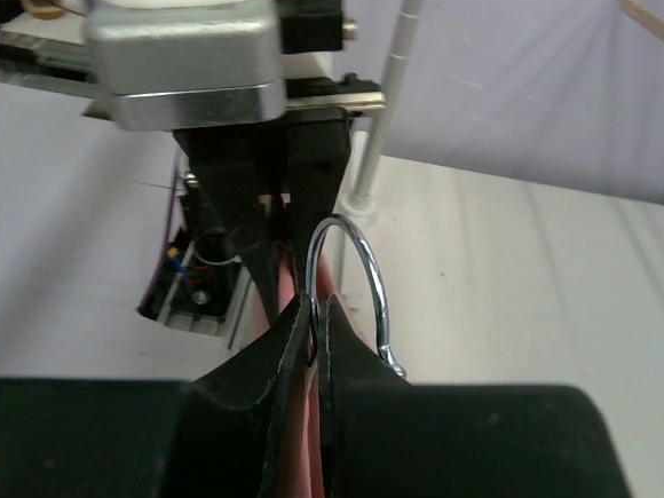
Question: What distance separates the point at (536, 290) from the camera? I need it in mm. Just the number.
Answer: 626

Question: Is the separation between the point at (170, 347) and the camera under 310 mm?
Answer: nope

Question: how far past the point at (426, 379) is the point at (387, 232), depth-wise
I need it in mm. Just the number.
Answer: 152

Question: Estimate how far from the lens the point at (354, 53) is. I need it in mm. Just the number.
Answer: 700

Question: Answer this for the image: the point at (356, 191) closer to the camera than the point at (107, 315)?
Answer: nope

